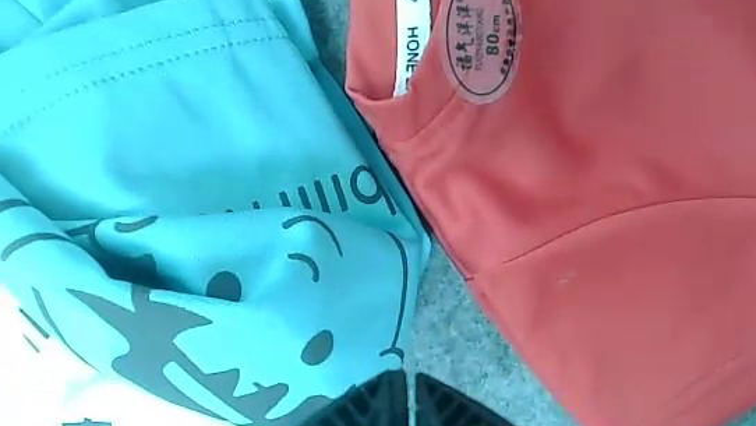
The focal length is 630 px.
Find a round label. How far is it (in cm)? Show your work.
Pixel: (483, 17)
Edge pixels: (445, 34), (518, 34)
Apparent size = 518 − 445 = 73 px
Real size ≈ 2.2 cm
Distance = focal length × real size / apparent size = 630 × 2.2 / 73 = 19.0 cm
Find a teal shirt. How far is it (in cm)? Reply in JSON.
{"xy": [211, 231], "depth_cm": 16.4}
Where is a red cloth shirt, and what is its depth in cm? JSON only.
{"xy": [657, 200], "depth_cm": 20.4}
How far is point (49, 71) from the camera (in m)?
0.17
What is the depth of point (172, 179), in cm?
17.2
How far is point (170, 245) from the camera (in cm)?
16.1
